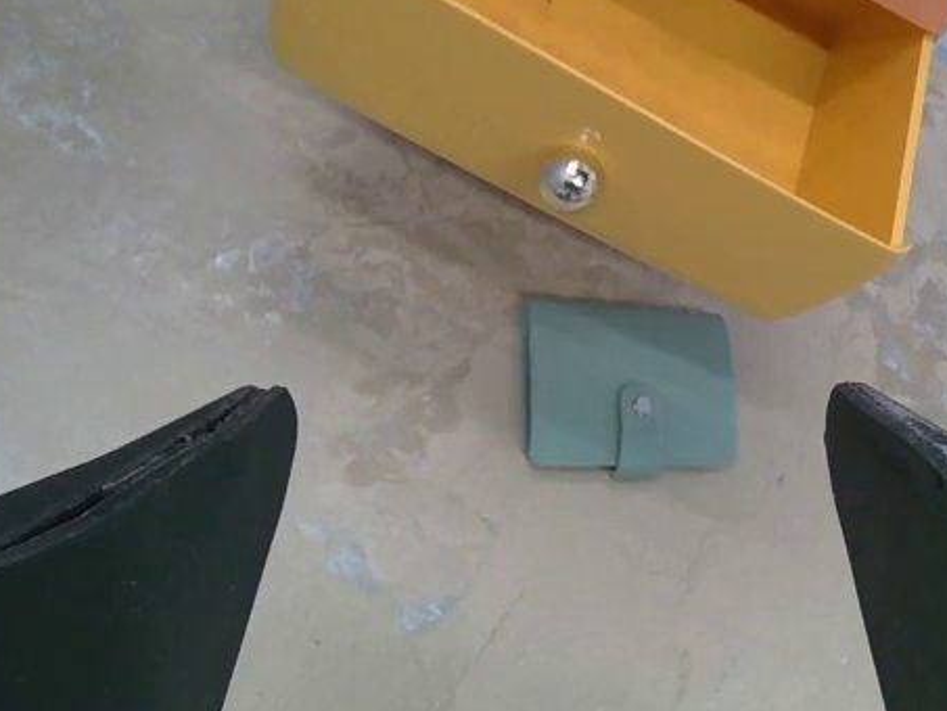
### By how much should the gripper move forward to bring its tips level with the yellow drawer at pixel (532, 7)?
Close to 24.2 cm.

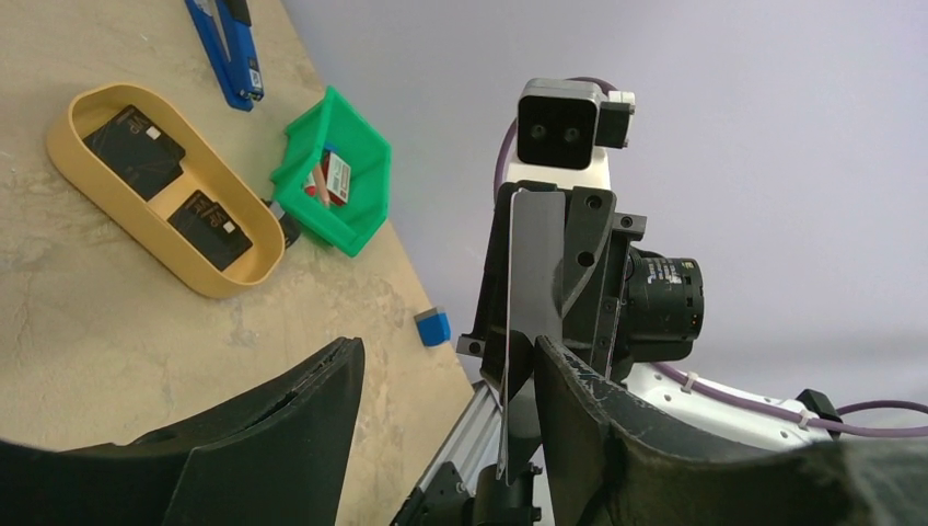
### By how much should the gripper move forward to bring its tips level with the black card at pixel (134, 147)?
Close to 25.3 cm.

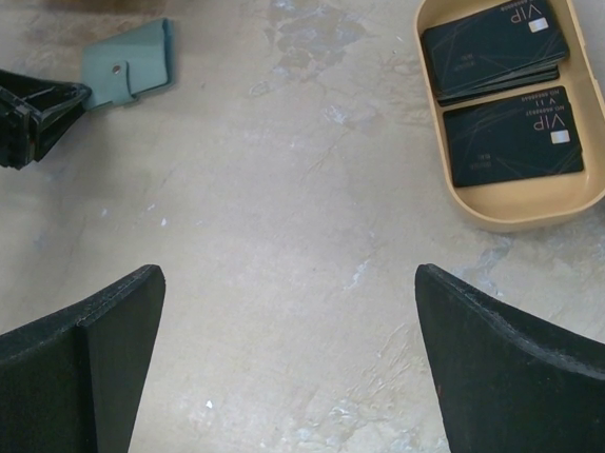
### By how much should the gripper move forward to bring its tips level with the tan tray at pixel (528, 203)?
Close to 12.9 cm.

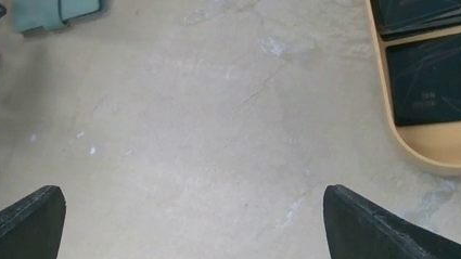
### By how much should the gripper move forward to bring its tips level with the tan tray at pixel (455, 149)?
Close to 11.3 cm.

